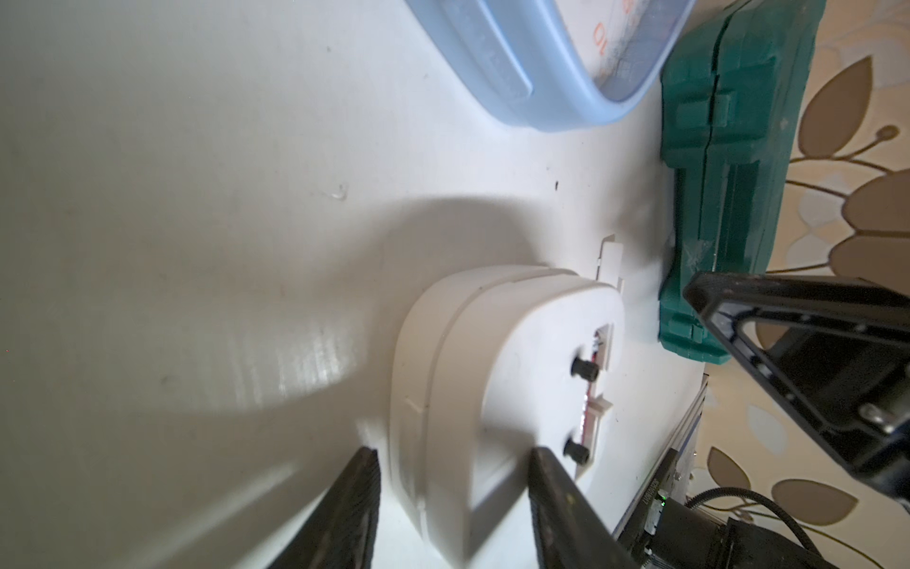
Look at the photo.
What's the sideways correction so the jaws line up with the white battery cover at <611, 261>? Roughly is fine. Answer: Right 10 centimeters
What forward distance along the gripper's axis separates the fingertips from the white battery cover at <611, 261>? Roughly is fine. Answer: Around 12 centimeters
